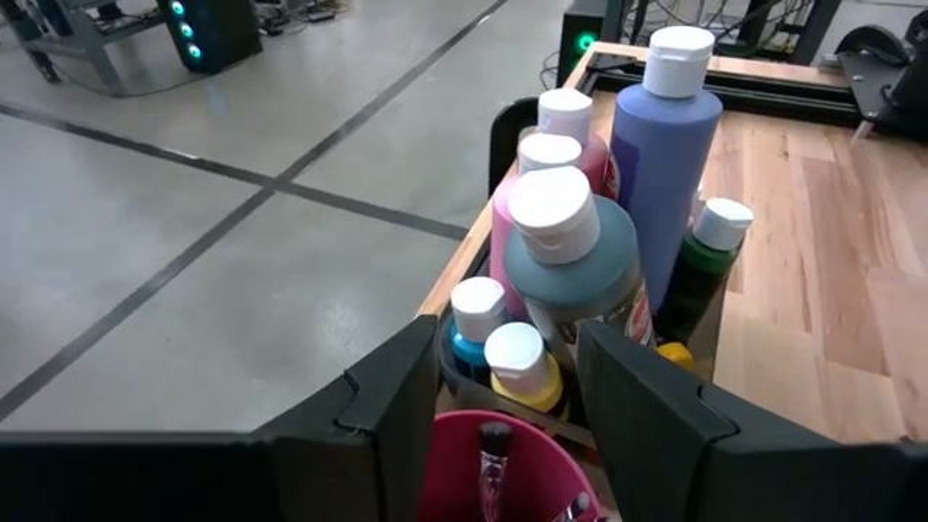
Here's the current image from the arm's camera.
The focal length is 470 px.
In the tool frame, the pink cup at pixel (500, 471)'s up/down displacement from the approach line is 0.069 m down.
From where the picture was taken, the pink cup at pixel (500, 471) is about 0.164 m away.
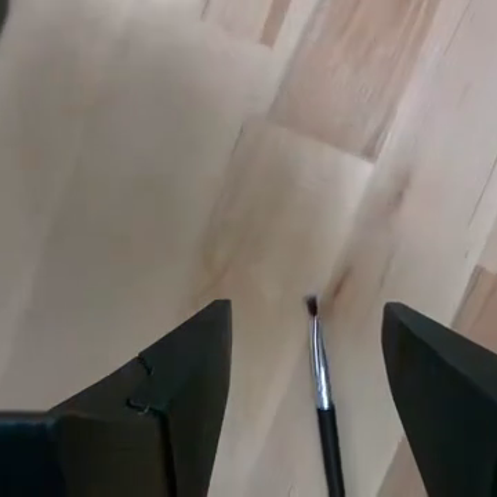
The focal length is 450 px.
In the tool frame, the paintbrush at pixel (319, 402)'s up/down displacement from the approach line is 0.043 m down.
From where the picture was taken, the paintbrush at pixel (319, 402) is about 0.150 m away.
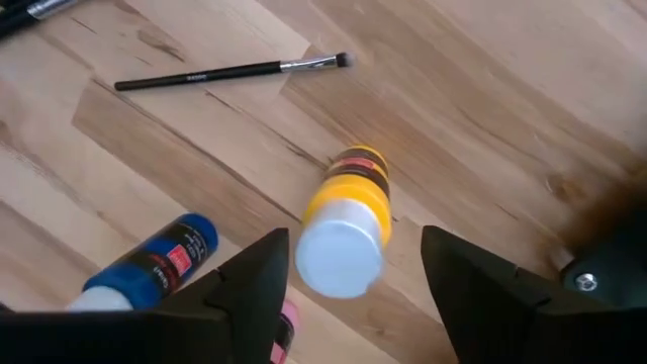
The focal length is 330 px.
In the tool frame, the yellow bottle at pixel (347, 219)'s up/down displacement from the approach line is 0.011 m up.
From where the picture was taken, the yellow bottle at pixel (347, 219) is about 0.098 m away.
